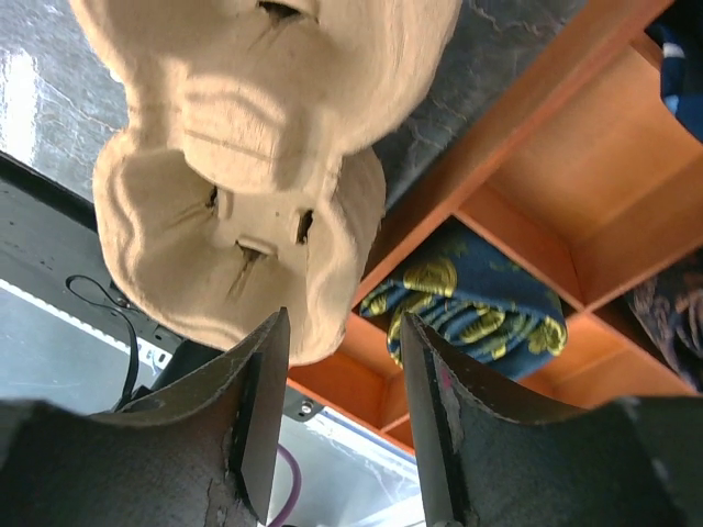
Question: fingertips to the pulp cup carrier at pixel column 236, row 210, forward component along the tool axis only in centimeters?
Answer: 7.0cm.

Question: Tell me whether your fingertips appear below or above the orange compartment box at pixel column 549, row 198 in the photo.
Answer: Below.

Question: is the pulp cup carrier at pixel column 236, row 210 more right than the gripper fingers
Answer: No.

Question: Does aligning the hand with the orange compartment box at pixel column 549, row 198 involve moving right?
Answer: Yes.

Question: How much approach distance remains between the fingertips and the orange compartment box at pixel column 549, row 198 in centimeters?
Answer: 8.5cm.

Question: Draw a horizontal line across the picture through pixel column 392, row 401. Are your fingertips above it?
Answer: Yes.

